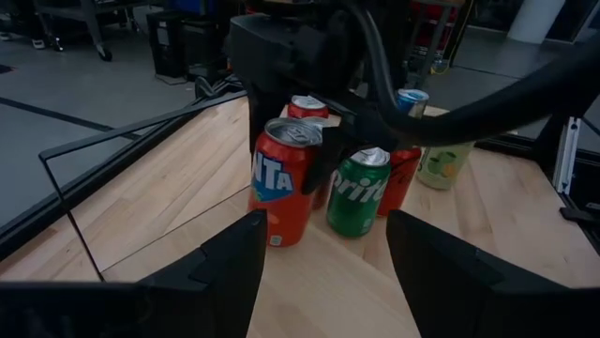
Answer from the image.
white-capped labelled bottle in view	No.
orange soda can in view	Yes.
